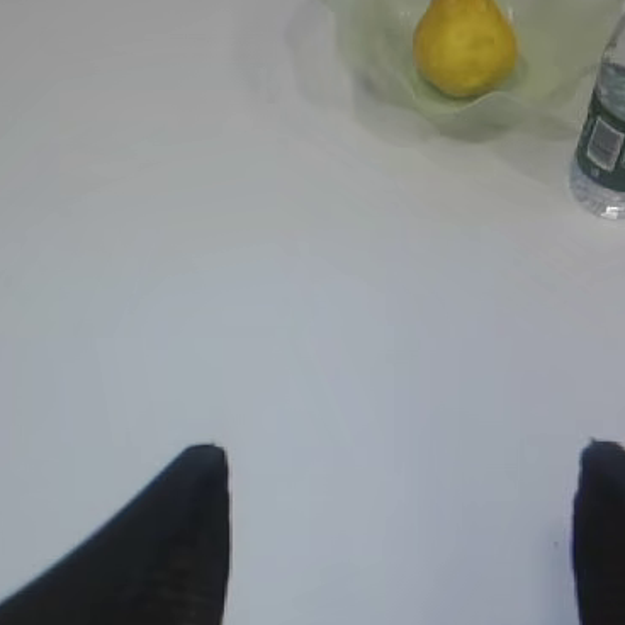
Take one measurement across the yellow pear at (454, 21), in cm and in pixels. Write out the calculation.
True size ≈ 6.4 cm
Edges: (413, 42), (497, 0)
Apparent size = √((497 - 413)² + (42 - 0)²) = 94 px
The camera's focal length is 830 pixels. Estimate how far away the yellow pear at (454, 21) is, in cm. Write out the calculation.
Distance = focal length × true size / apparent size = 830 × 6.4 / 94 = 56.5 cm
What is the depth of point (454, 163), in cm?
57.5
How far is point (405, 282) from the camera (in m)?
0.51
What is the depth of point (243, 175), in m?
0.56
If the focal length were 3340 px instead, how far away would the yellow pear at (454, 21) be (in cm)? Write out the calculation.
Distance = focal length × true size / apparent size = 3340 × 6.4 / 94 = 227.4 cm
